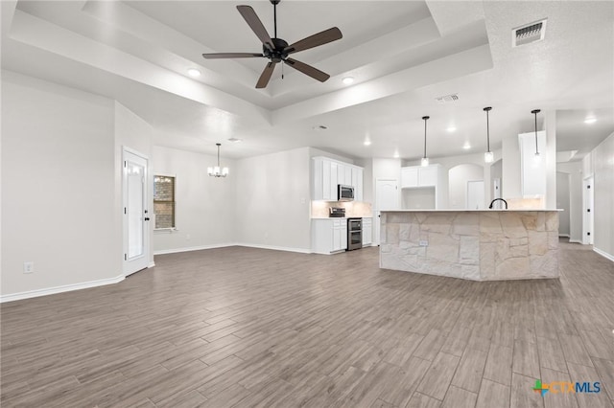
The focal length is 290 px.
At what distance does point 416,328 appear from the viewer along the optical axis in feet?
8.80

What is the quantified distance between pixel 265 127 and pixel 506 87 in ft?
13.1

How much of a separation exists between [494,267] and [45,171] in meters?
6.52

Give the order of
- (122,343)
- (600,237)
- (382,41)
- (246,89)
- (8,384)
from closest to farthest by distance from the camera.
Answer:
1. (8,384)
2. (122,343)
3. (382,41)
4. (246,89)
5. (600,237)

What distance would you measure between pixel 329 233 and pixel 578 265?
4.97 metres

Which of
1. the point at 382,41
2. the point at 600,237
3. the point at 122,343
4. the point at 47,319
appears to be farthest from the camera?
the point at 600,237

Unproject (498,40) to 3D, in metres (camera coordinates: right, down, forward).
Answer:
(1.89, -1.62, 2.87)

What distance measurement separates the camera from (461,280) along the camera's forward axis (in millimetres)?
4508

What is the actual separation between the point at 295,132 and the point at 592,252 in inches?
315

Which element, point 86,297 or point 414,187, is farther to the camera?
point 414,187

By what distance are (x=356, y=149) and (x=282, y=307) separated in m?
5.69

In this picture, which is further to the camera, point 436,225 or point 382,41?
point 436,225

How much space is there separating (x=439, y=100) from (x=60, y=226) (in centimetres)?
568

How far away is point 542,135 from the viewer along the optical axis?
489 cm

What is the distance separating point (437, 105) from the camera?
15.1ft

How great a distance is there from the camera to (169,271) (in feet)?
17.4

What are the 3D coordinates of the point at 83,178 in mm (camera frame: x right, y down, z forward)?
(-3198, -364, 4156)

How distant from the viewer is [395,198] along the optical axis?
9281 millimetres

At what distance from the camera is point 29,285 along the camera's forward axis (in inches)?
145

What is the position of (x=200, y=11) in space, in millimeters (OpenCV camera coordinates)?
(-1175, -2123, 3184)

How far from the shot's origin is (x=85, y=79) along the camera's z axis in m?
3.76

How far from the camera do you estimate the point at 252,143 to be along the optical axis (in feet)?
23.6

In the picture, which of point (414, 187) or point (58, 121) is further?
point (414, 187)
